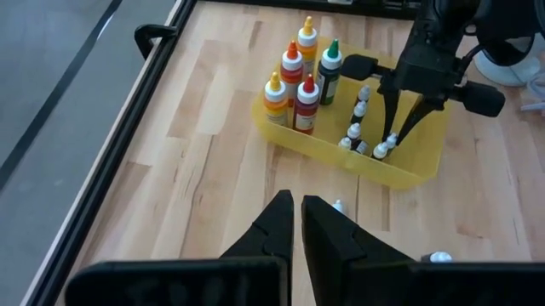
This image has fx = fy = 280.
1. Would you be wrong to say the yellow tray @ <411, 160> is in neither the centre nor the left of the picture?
No.
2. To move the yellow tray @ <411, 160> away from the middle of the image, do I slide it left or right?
Right.
